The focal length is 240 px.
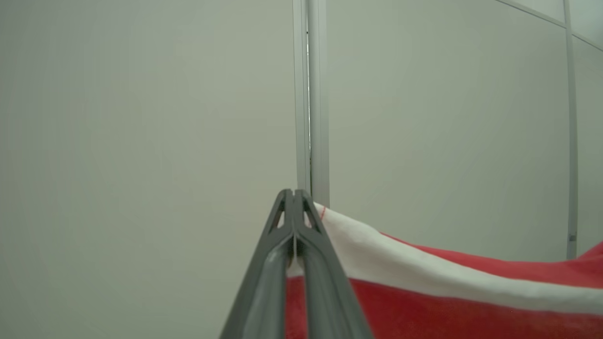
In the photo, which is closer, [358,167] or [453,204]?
[358,167]

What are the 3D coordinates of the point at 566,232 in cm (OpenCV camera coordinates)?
(100.1, 23.8, 85.2)

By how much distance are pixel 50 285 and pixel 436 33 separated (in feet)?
3.07

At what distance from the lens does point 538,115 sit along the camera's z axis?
0.76m

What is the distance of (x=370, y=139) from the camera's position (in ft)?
1.84

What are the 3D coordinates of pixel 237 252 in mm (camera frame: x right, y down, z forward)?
(-121, 159, 445)

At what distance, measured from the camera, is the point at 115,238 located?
1.217 feet

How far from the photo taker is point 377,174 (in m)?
0.57

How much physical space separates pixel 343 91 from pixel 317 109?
7.5cm

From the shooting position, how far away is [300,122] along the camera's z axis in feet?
1.64

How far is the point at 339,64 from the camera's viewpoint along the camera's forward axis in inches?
20.75

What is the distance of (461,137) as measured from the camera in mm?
664

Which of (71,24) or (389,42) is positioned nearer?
(71,24)

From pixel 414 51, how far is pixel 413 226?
1.428 feet

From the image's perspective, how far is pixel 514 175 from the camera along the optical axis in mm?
727

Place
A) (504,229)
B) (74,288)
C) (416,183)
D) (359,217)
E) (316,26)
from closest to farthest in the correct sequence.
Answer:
(74,288)
(316,26)
(359,217)
(416,183)
(504,229)

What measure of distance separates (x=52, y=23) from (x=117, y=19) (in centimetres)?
9.0
